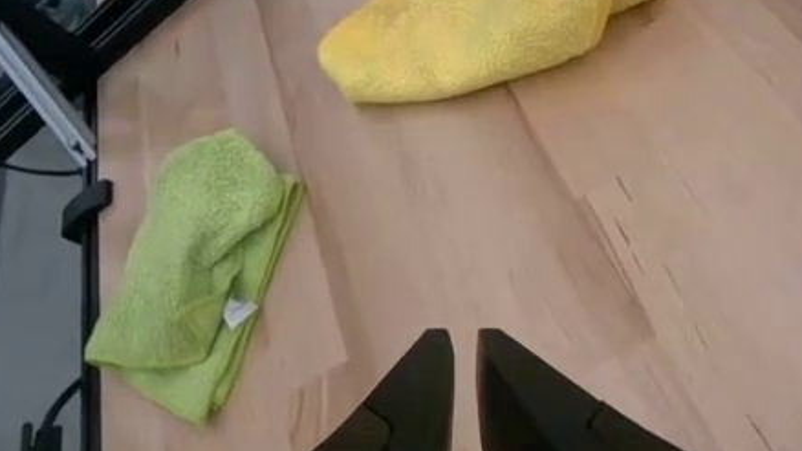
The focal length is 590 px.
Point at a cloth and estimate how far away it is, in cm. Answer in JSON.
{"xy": [213, 230], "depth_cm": 36.3}
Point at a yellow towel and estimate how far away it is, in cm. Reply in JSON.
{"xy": [495, 6], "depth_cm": 31.4}
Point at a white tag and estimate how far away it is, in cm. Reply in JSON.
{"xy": [238, 308], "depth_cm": 34.5}
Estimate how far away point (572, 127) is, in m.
0.293
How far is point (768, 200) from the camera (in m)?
0.235
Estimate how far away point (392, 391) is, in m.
0.078
